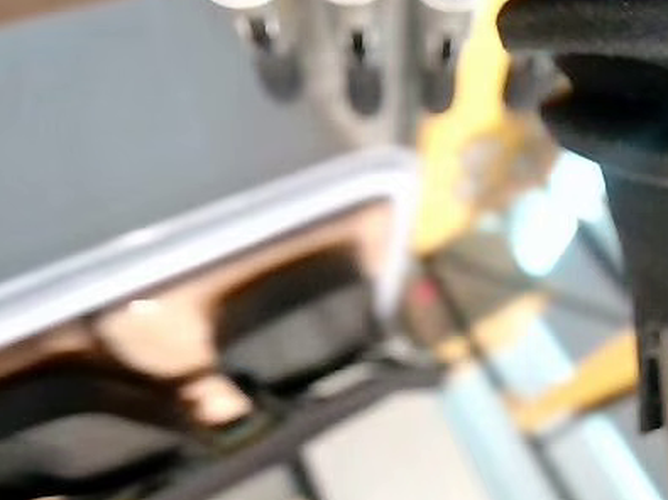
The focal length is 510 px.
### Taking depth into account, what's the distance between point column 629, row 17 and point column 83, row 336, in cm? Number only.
36.3

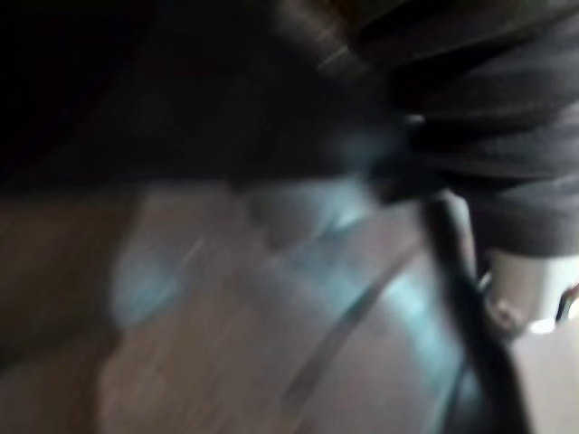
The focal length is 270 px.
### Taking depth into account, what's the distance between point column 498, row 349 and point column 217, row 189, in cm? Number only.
19.1

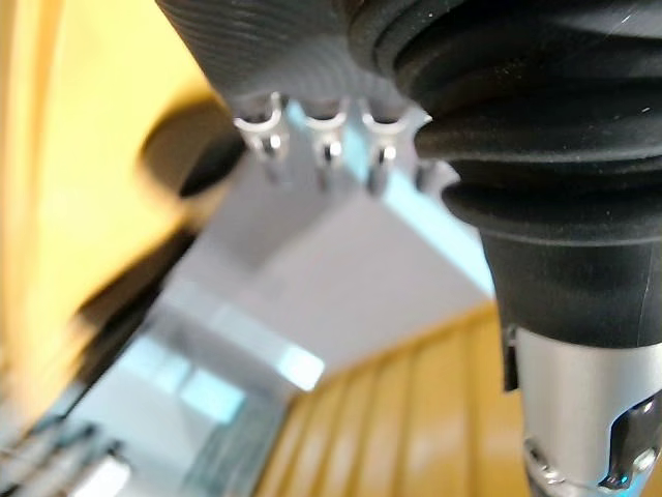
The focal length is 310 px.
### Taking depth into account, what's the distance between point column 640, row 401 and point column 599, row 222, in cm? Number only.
5.5

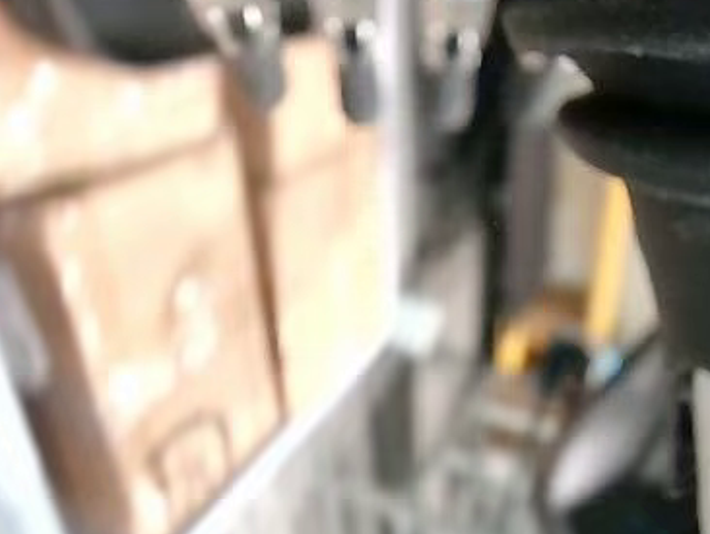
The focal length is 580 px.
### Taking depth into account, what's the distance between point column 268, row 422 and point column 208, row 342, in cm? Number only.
10.2

